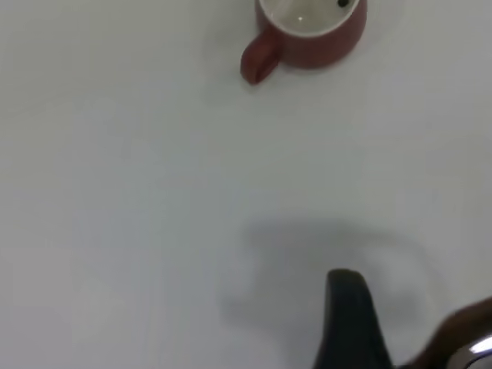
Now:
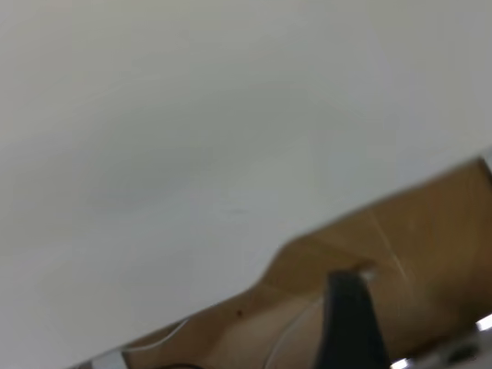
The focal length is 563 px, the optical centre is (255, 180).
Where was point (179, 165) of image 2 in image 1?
[337, 242]
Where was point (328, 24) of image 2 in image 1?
[489, 91]
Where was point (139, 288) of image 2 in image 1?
[306, 356]
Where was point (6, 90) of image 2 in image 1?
[179, 168]
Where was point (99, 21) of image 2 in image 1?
[257, 96]
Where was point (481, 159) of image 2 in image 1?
out of view
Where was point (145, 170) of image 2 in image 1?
[306, 247]
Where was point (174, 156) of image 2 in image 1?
[332, 234]
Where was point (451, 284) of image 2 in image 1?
out of view
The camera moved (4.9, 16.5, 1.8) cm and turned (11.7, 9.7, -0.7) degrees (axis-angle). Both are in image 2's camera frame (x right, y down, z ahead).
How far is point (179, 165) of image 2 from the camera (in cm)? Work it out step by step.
Same point in image 1: (337, 242)
Lens distortion: small
With the camera's turn undone = (337, 242) rotated by (-11.7, -9.7, 0.7) degrees = (241, 362)
Parallax in y = 362 - 165 = 197 px
Pixels from centre = 362 - 180 = 182 px
Depth = (focal length * move down - pixels from centre * move ahead) / parallax = (563 * 16.5 - 182 * 1.8) / 197 = (9289.5 - 327.6) / 197 = 8961.9 / 197 = 45.5 cm
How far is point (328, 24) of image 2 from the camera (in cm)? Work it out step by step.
Same point in image 1: (489, 91)
Lens distortion: small
With the camera's turn undone = (489, 91) rotated by (-11.7, -9.7, 0.7) degrees = (382, 211)
Parallax in y = 211 - 24 = 187 px
Pixels from centre = 211 - 180 = 31 px
Depth = (focal length * move down - pixels from centre * move ahead) / parallax = (563 * 16.5 - 31 * 1.8) / 187 = (9289.5 - 55.8) / 187 = 9233.7 / 187 = 49.4 cm
